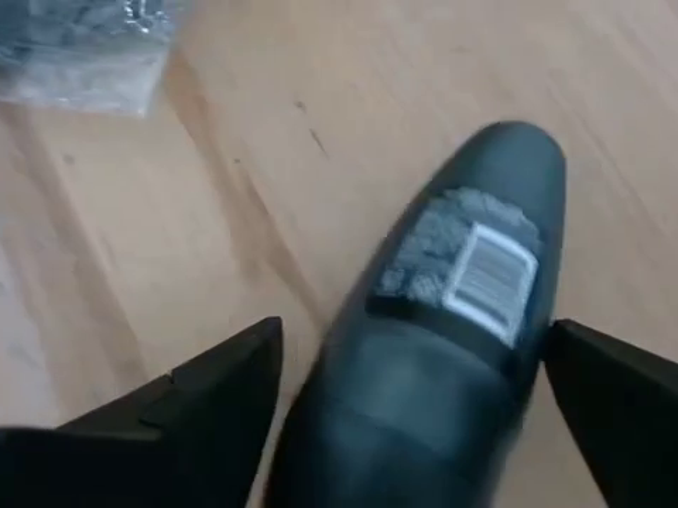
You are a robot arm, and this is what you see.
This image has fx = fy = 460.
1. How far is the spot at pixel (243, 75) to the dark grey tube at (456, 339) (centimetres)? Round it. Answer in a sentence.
The distance from the spot at pixel (243, 75) to the dark grey tube at (456, 339) is 9 cm.
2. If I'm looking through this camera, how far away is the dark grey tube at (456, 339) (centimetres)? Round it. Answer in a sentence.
The dark grey tube at (456, 339) appears at a camera distance of 9 cm.
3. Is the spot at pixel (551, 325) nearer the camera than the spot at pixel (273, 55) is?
Yes.
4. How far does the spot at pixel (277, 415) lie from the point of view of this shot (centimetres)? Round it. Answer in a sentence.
As far as I can tell, the spot at pixel (277, 415) is 11 cm from the camera.
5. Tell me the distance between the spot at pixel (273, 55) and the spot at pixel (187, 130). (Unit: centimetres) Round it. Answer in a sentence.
The distance from the spot at pixel (273, 55) to the spot at pixel (187, 130) is 3 cm.
